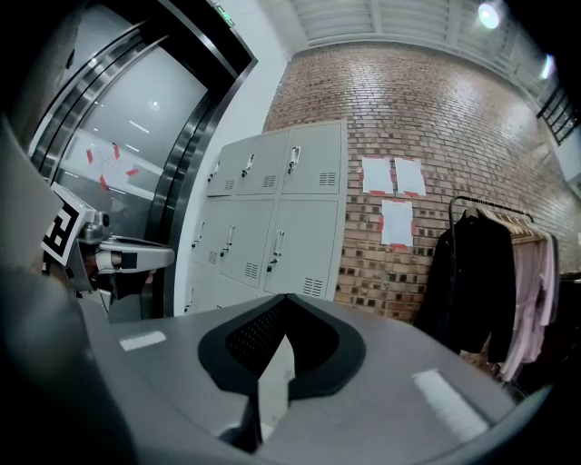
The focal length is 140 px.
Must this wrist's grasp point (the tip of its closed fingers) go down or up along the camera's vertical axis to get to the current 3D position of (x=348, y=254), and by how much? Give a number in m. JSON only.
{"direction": "down", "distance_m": 0.119}

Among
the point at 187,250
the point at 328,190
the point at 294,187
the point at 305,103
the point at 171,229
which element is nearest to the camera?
the point at 328,190

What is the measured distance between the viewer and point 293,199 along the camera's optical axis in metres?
0.598

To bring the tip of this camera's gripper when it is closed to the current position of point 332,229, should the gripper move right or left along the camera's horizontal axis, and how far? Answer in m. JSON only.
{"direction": "right", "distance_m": 0.170}

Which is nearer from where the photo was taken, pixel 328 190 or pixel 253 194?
pixel 328 190

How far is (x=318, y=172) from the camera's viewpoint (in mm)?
579

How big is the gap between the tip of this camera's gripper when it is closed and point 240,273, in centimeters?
59.6

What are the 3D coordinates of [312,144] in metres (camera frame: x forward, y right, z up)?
(0.620, 0.115, 0.415)

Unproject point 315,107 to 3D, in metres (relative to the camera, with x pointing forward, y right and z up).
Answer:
(1.203, 0.282, 1.316)

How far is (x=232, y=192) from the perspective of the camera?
764 millimetres

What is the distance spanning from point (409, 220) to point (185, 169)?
4.948 ft

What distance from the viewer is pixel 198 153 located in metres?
0.782

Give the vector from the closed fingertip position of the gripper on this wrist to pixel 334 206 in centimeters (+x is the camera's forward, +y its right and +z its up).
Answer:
(41.5, 18.3, 13.7)

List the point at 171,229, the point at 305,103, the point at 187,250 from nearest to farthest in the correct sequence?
the point at 171,229
the point at 187,250
the point at 305,103

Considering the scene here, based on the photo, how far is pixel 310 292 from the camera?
0.487 m

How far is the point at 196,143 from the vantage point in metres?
0.778

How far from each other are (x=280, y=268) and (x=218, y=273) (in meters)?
0.388

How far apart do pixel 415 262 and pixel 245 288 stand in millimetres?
982

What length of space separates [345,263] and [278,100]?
2.158 m

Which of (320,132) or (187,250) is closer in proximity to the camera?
(320,132)

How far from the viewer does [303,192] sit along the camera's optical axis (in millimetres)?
587

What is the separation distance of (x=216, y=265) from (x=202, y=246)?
18.4cm

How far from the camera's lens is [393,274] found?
69.6 centimetres

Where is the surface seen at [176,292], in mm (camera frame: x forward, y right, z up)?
(708, -749, -431)

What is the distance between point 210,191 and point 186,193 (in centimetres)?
16.0

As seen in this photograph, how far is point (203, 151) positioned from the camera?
0.812 metres
